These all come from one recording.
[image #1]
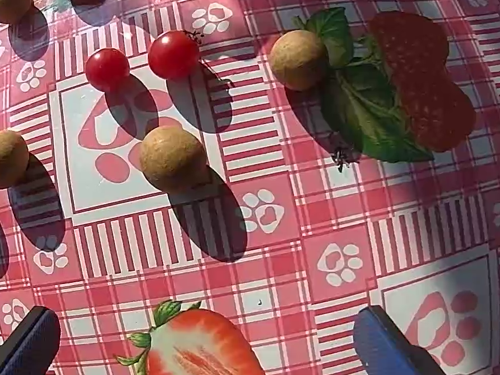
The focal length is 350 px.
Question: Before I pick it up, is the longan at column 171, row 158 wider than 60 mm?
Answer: no

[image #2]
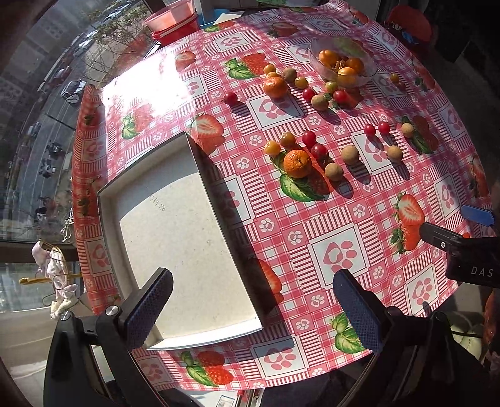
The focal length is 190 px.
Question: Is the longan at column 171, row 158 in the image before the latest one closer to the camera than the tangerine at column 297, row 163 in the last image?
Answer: yes

